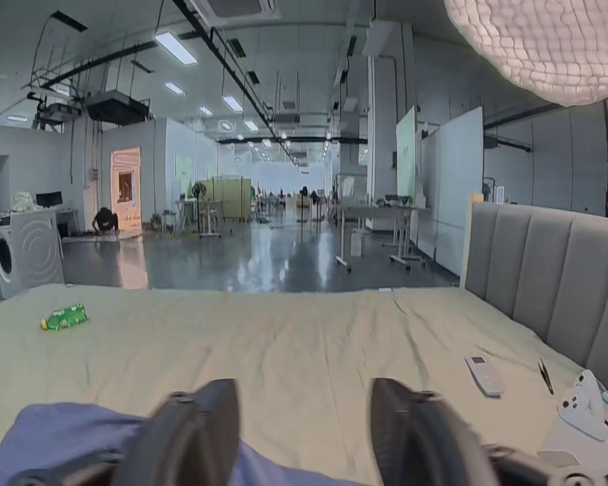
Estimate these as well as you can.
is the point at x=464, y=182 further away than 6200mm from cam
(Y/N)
N
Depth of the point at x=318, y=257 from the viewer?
Measured from the camera, the point at x=318, y=257 is 383.9cm away.
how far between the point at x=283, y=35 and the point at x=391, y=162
The distance from the point at x=283, y=35 to the point at x=391, y=162 is 403.0cm.
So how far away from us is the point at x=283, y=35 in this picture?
The range from the camera to the point at x=283, y=35 is 558.3cm.
